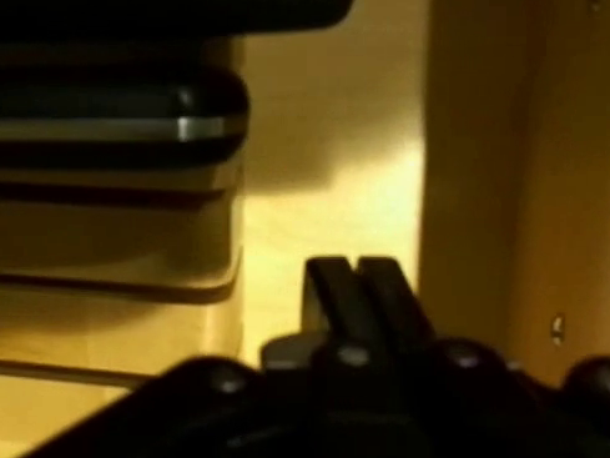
[INFO] front-most of the bare drawer floor @ x=349, y=96, the wooden knife block @ x=87, y=238: the wooden knife block
[INFO] farther item, point x=19, y=217 vs point x=349, y=79: point x=349, y=79
[INFO] point x=165, y=278 depth: 200 mm
[INFO] point x=50, y=343 vs point x=519, y=149 nearer: point x=50, y=343
[INFO] point x=266, y=90 observed depth: 230 mm
[INFO] straight-line distance the wooden knife block @ x=87, y=238 to the bare drawer floor @ x=349, y=96: 79 mm
